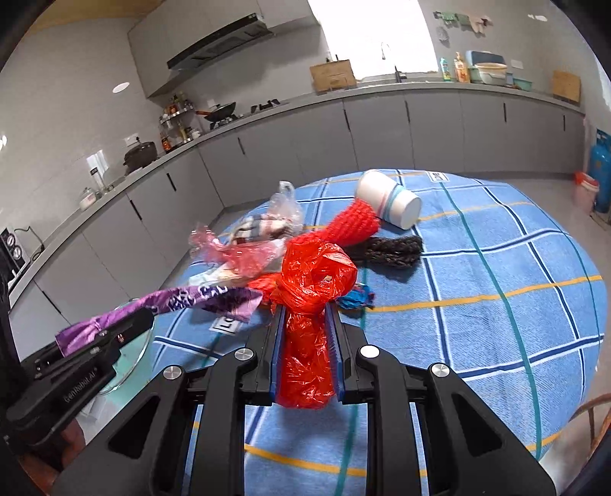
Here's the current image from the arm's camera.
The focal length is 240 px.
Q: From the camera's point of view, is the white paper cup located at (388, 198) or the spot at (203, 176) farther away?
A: The spot at (203, 176) is further away.
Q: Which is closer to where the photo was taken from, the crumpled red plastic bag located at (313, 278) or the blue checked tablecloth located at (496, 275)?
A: The crumpled red plastic bag sits closer.
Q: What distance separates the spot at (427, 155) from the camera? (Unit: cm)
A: Its depth is about 143.9 centimetres.
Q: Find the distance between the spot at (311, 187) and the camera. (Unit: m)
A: Roughly 0.494 metres from the viewpoint.
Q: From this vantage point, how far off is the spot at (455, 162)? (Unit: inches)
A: The camera is 55.3 inches from the spot at (455, 162).
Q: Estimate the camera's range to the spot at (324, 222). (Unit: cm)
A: Maybe 38.3 centimetres.
